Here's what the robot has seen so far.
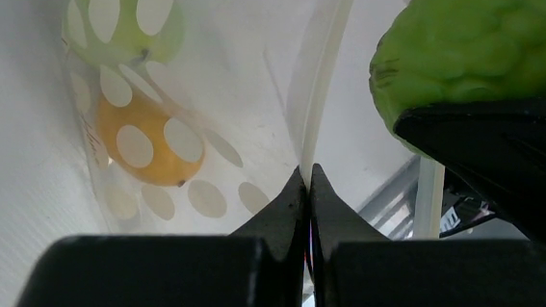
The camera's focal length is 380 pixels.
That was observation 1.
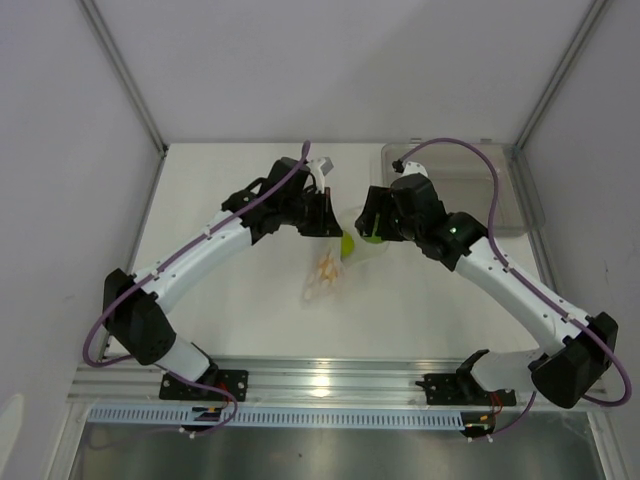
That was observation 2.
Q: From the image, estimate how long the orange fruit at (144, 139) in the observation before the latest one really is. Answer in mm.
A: 93
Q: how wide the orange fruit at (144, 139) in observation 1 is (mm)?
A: 57
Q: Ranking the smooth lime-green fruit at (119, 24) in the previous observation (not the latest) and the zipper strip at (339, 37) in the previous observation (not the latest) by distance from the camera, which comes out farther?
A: zipper strip
